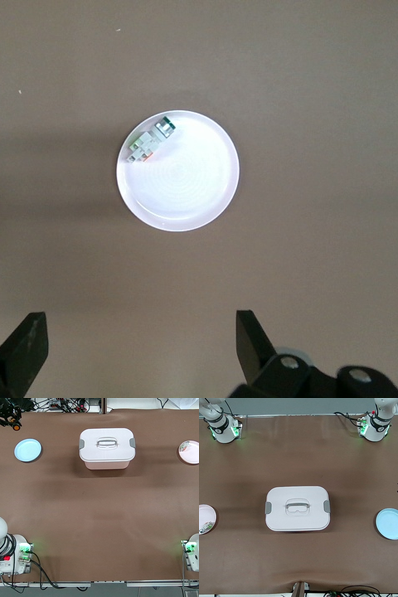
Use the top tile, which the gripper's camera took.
Q: gripper pushed 30 in where it points... still short of the pink plate at (183, 178)? Yes or no?
A: No
Q: Where is the pink plate at (183, 178) left-right relative to the gripper fingers, and how far? Use inches. A rough figure will do.
A: 2 in right
Q: What vertical jog, in the end effector's frame, puts the fingertips in line with the pink plate at (183, 178)? Use inches. A rough figure will do.
A: 2 in up
